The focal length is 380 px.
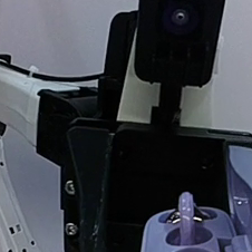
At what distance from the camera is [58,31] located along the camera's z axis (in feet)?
1.961

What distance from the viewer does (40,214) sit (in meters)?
0.691

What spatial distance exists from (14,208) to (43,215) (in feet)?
0.771

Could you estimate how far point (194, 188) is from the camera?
181 millimetres

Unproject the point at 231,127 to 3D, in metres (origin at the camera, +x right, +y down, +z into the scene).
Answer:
(0.161, 0.002, 0.567)

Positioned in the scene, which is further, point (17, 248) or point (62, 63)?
point (62, 63)

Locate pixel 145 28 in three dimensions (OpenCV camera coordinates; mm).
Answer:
(8, -43, 164)

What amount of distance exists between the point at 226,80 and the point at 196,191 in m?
0.402

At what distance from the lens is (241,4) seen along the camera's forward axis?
0.521 meters

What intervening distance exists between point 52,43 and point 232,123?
0.313m

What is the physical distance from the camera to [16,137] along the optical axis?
0.665 m

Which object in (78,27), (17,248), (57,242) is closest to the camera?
(17,248)

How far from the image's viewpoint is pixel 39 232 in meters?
0.701

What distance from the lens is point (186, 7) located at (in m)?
0.157

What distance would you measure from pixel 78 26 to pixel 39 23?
7.0cm

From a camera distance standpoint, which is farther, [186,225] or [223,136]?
[223,136]

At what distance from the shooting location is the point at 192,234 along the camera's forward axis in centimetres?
9.8

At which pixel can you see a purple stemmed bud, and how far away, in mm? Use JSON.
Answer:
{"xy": [186, 208], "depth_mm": 105}
